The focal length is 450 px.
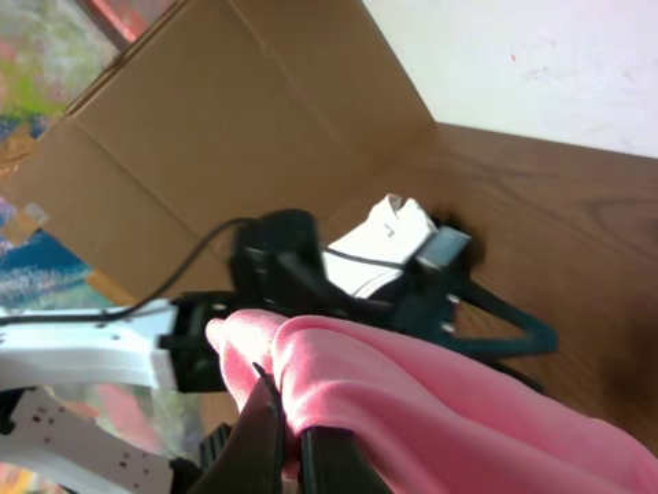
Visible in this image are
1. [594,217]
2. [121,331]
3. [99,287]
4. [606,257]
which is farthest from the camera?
[99,287]

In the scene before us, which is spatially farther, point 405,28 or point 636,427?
point 405,28

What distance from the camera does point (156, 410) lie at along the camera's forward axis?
3.444 feet

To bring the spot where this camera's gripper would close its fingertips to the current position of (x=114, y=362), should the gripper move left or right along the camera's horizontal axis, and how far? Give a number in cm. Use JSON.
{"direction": "left", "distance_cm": 15.5}

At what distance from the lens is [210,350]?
0.325m

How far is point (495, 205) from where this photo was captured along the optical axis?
2.488 ft

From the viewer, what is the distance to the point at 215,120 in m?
0.925

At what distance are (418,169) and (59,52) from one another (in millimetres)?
772

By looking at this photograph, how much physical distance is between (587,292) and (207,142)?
2.425ft

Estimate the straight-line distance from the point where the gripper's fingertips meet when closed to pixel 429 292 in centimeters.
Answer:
21.0

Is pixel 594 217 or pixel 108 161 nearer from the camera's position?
pixel 594 217

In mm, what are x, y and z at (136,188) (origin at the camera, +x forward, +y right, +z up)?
(920, -413, 125)

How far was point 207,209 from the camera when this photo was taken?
986mm

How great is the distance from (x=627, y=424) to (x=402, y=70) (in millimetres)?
819

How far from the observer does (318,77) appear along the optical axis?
964 millimetres

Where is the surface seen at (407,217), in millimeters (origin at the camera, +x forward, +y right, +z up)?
(733, 126, 48)

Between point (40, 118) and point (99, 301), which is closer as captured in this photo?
point (40, 118)

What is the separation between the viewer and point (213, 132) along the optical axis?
0.932 m

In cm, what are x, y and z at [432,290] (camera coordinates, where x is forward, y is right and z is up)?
(29.3, 6.6, -2.8)

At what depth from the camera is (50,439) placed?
15.69 inches

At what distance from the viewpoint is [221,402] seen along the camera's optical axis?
32.70 inches

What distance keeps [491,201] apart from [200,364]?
1.964ft

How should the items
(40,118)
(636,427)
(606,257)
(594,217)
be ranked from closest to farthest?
1. (636,427)
2. (606,257)
3. (594,217)
4. (40,118)

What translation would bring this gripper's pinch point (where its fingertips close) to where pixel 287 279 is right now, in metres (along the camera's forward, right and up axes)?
(0.211, -0.021, 0.012)

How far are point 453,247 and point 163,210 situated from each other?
755mm

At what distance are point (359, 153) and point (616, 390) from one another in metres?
0.728

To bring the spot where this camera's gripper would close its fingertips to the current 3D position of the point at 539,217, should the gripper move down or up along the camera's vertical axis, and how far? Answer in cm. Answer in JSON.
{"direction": "up", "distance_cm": 7.8}
